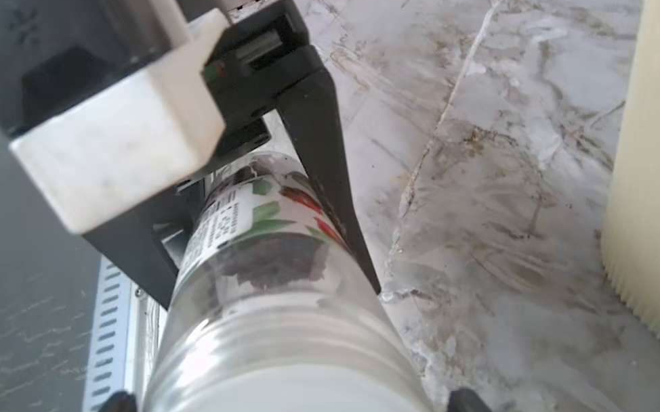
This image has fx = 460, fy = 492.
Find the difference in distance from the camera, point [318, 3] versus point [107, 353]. 16.9 cm
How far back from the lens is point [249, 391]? 7.9 cm
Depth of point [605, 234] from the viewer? 30.1 cm
